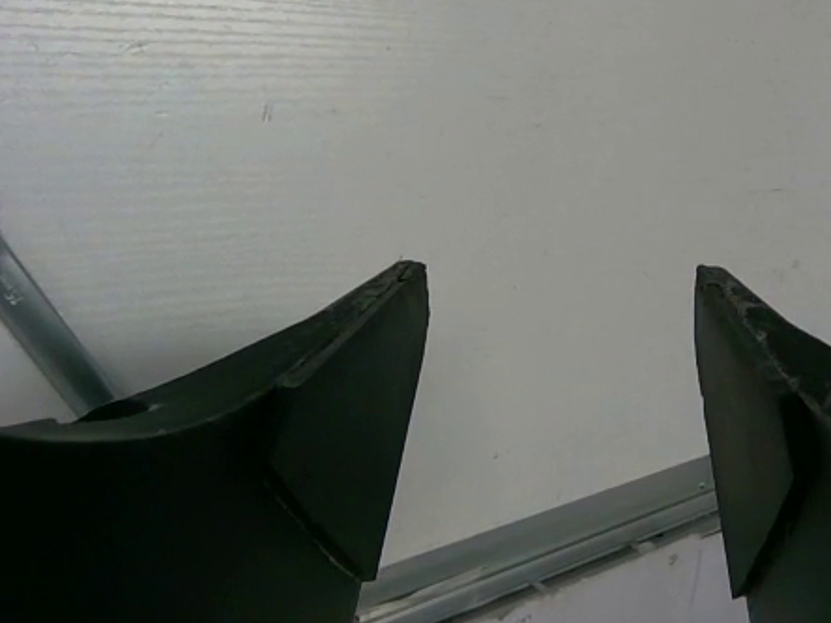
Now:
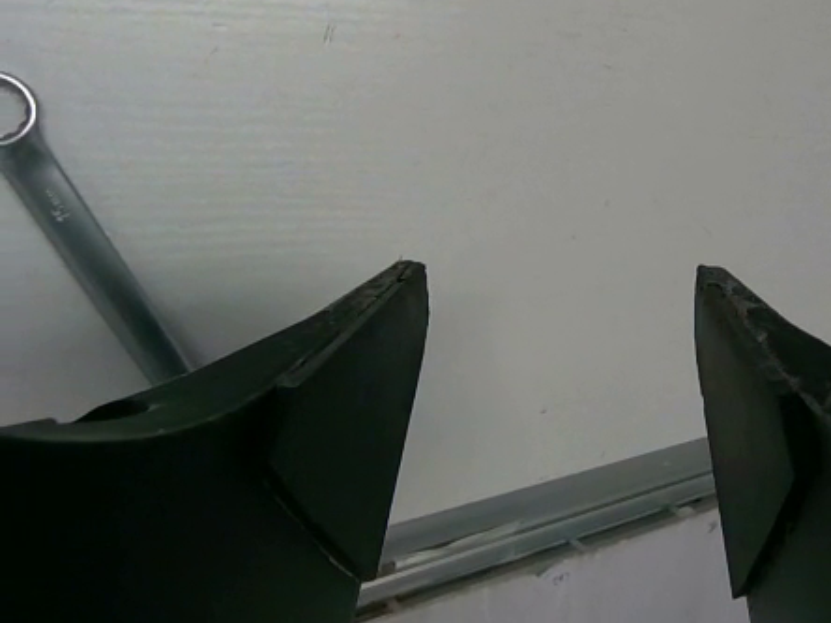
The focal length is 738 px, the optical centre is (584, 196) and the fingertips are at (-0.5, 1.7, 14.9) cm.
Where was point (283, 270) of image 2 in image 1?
[232, 336]
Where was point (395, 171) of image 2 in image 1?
[338, 236]
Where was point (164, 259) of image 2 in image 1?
[116, 334]
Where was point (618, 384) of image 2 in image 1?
[570, 426]
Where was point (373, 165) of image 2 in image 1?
[316, 233]
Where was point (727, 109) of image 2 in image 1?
[657, 157]
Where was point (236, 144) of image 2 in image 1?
[183, 222]
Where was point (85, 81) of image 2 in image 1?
[36, 172]
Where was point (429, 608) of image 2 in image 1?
out of view
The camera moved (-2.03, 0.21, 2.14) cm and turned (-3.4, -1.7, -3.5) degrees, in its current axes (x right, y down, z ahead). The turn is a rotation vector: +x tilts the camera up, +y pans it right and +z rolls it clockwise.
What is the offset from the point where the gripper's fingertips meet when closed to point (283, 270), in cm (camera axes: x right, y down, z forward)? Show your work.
In image 1: (232, 336)
Lens distortion: small, but the shift is too small to rely on once the turn is undone
Depth ≈ 27.3 cm
Right of the camera = (x - centre x) * depth / focal length = (283 - 584) * 27.3 / 738 = -11.1 cm
Down from the camera = (y - centre y) * depth / focal length = (270 - 196) * 27.3 / 738 = 2.7 cm
From the fingertips = (right, down, depth) - fingertips = (-11.1, 2.7, 27.3) - (-0.5, 1.7, 14.9) = (-10.6, 1.0, 12.4) cm
Between the fingers? no
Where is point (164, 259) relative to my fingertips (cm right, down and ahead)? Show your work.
In image 1: (116, 334)
Lens distortion: small, but the shift is too small to rely on once the turn is undone
Depth ≈ 25.1 cm
Right of the camera ≈ -14.5 cm
Down from the camera ≈ 2.2 cm
From the fingertips = (right, down, depth) - fingertips = (-14.5, 2.2, 25.1) - (-0.5, 1.7, 14.9) = (-14.0, 0.5, 10.2) cm
Between the fingers? no
